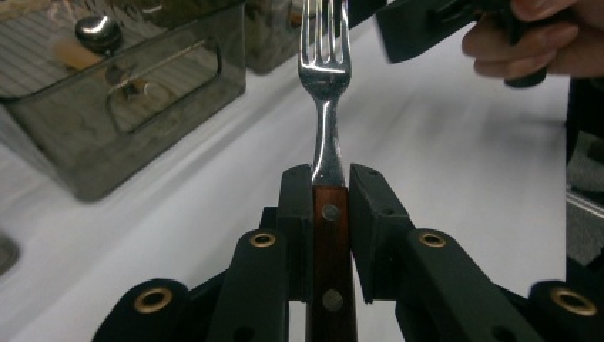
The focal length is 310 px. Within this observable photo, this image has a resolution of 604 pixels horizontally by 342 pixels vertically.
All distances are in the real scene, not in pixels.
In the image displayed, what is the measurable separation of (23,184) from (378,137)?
24.2cm

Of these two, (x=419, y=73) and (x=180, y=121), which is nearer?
(x=180, y=121)

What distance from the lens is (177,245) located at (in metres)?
0.174

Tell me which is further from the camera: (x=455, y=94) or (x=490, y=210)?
(x=455, y=94)

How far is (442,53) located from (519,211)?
21.2cm

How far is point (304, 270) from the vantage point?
0.259 feet

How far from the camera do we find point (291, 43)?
0.969 feet

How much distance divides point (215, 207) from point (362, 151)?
4.60 inches

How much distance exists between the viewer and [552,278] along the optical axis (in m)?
0.190

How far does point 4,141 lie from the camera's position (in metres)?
0.193

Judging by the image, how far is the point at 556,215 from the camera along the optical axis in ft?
0.728

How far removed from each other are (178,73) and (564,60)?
9.78 inches

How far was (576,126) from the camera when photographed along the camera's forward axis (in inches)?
11.84

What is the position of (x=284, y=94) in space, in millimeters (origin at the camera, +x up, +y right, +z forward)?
(67, -16, 271)

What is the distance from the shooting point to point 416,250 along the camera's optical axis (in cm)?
6.6

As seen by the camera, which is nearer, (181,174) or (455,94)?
(181,174)

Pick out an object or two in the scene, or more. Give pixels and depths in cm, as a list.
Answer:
- fork (326, 79): 12.4 cm

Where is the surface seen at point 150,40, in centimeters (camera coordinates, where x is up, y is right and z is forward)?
(6.9, -8.0, 16.2)
